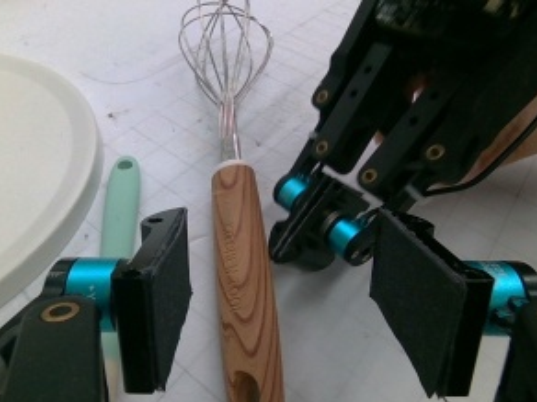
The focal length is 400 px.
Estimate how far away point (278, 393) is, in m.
0.127
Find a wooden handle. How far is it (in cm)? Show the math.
Pixel: (247, 298)
Edge pixels: (220, 304), (275, 299)
Apparent size = sqrt((275 - 220)**2 + (304 - 299)**2) = 55 px
True size ~ 2.0 cm
Depth = focal length * true size / apparent size = 400 * 2.0 / 55 = 14.5 cm
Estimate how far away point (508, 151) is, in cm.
14.5
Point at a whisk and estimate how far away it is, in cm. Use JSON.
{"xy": [221, 37], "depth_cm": 29.9}
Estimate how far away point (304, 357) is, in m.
0.151
